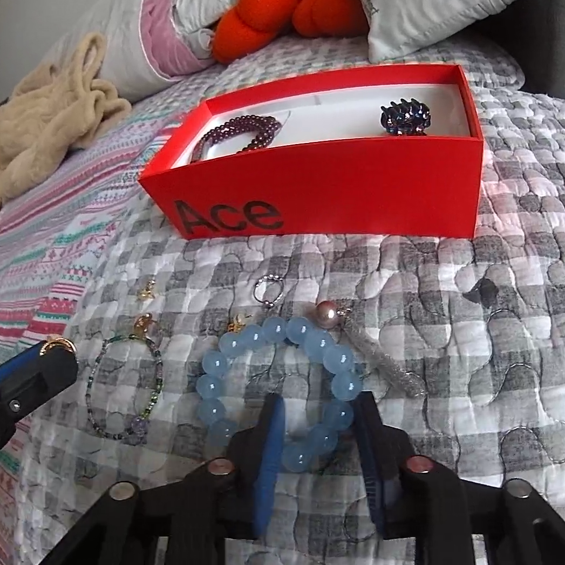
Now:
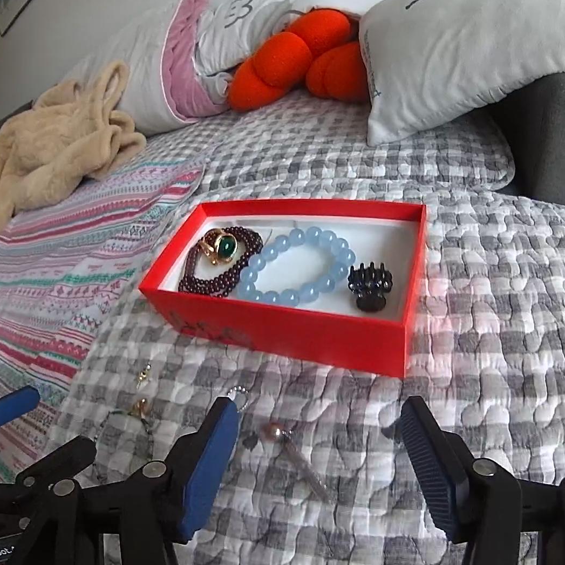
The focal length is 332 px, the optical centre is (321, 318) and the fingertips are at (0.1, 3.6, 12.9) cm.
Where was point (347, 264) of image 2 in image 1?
[380, 114]
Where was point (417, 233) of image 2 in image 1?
[458, 91]
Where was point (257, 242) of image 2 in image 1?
[273, 122]
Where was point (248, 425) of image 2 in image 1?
[288, 315]
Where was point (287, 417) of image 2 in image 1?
[339, 297]
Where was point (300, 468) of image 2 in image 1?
[369, 355]
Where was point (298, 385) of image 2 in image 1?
[346, 259]
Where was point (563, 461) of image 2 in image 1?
out of view
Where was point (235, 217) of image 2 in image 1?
[245, 108]
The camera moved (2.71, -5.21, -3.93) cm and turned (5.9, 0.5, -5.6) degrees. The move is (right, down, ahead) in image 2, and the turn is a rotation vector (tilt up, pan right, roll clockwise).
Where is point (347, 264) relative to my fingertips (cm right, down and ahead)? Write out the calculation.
Match in image 1: (380, 114)
Lens distortion: too large to triangulate
Depth ≈ 19.9 cm
Right of the camera = (x − centre x) × depth / focal length = (347 − 321) × 19.9 / 332 = 1.6 cm
Down from the camera = (y − centre y) × depth / focal length = (264 − 318) × 19.9 / 332 = -3.2 cm
From the fingertips = (right, down, depth) − fingertips = (1.6, -3.2, 19.9) − (0.1, 3.6, 12.9) = (1.5, -6.8, 7.0) cm
Between the fingers? no
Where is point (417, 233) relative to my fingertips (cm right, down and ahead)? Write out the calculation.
Match in image 1: (458, 91)
Lens distortion: too large to triangulate
Depth ≈ 19.6 cm
Right of the camera ≈ 5.9 cm
Down from the camera ≈ -5.3 cm
From the fingertips = (right, down, depth) − fingertips = (5.9, -5.3, 19.6) − (0.1, 3.6, 12.9) = (5.8, -8.9, 6.7) cm
Between the fingers? no
